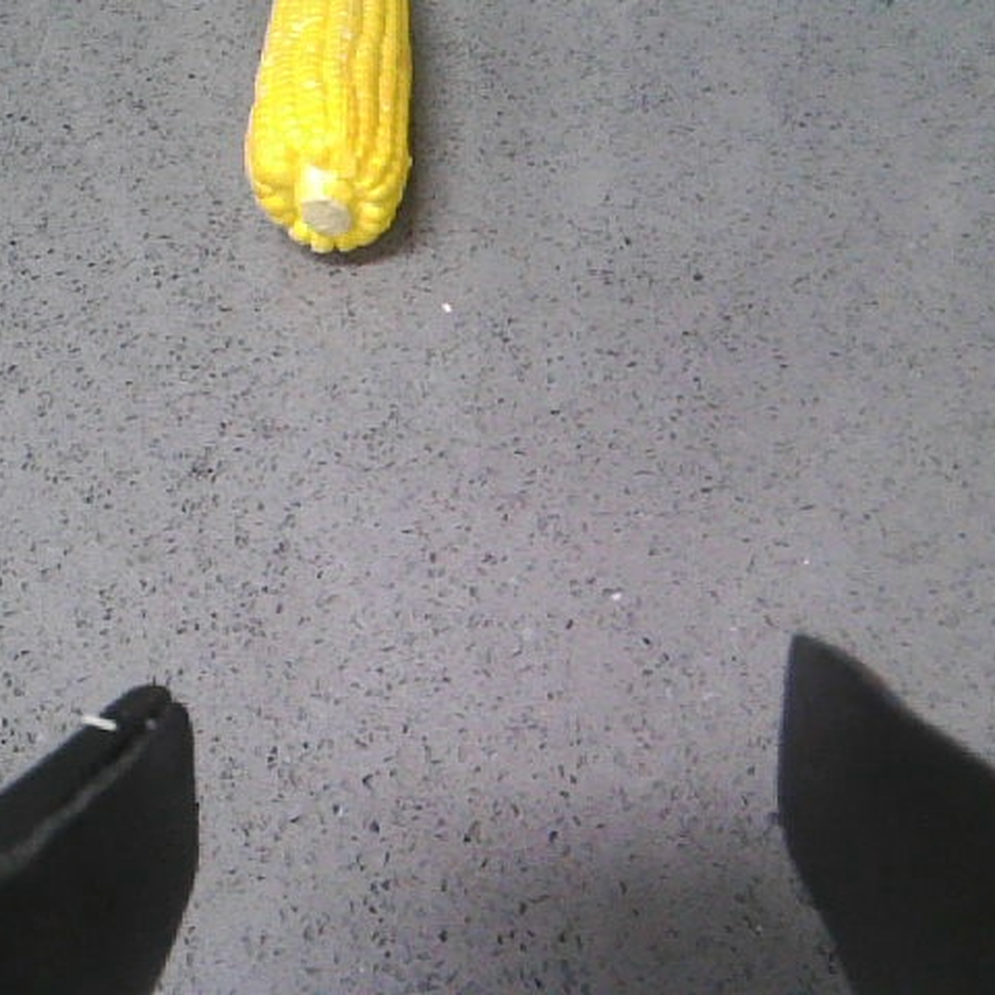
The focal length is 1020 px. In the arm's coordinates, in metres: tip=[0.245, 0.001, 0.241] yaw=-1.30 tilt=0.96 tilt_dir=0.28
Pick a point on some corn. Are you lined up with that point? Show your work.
Corn: pixel (330, 121)
Where the gripper would land if lowered straight down: (508, 961)
Gap right in the image: about -0.047 m
Gap up in the image: about 0.222 m
Image right, in the arm's axes = (cos(yaw), sin(yaw)) = (cos(-1.30), sin(-1.30)) = (0.267, -0.964)
Image up, in the arm's axes = (-sin(yaw), cos(yaw)) = (0.964, 0.267)
Move = gap right * image right + gap up * image up = -0.047 * (0.267, -0.964) + 0.222 * (0.964, 0.267) = (0.201, 0.105) m
New position = tip + move = (0.245, 0.001) + (0.201, 0.105) = (0.446, 0.106) m
Length of the move = sqrt(0.201^2 + 0.105^2) = 0.227 m
Lined up (within 0.02 m)? 0.227 >= 0.02, so no
